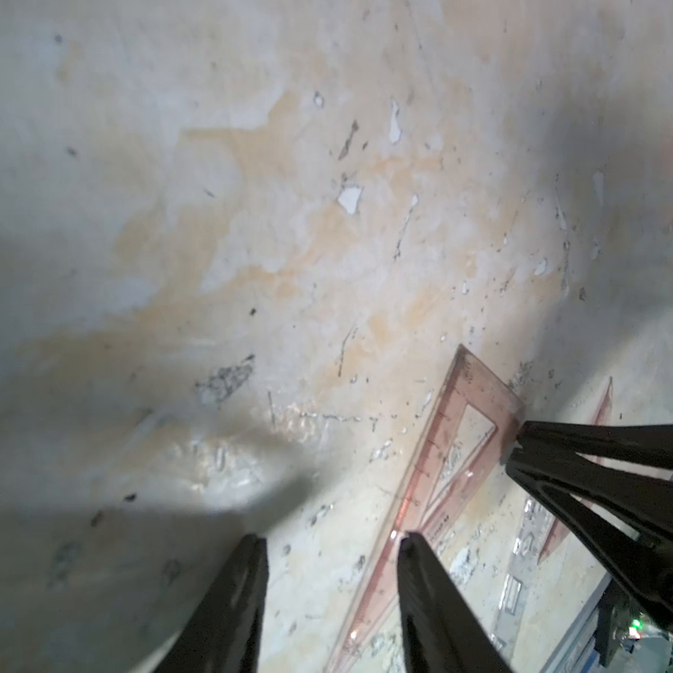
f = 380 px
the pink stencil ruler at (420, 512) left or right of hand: right
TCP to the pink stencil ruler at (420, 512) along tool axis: 3.7cm
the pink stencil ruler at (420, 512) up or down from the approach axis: down
